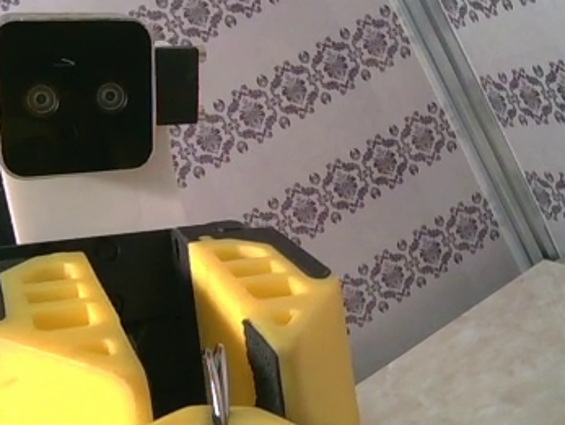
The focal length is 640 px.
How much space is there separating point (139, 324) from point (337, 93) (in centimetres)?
65.5

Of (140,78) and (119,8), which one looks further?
(119,8)

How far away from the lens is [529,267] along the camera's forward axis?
877 mm

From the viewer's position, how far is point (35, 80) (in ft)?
0.535

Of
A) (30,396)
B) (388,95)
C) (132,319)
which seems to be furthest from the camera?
(388,95)

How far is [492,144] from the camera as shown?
83.4 cm

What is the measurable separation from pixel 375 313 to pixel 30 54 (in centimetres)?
71.9

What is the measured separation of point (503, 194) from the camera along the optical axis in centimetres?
85.3

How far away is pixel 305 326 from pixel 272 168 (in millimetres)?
668

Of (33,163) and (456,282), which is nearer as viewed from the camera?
(33,163)

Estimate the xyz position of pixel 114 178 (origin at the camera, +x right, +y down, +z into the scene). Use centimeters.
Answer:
(-4.8, -1.0, 18.1)

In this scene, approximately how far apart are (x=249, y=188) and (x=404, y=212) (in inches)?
8.08

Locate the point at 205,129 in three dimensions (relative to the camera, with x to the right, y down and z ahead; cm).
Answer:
(-9.1, -9.8, 75.1)

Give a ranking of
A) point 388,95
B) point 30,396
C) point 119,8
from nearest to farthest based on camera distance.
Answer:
1. point 30,396
2. point 119,8
3. point 388,95

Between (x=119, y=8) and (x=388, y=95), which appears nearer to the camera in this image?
(x=119, y=8)

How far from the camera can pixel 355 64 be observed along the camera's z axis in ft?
2.615

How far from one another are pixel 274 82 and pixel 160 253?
619 mm

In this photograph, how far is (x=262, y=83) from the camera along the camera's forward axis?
0.766 meters

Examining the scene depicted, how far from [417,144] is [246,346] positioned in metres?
0.739

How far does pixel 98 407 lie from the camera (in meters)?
0.098

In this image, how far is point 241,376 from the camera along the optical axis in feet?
0.415

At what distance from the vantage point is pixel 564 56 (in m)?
0.663

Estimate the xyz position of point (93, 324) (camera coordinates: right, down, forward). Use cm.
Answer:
(-3.4, 2.0, 11.4)
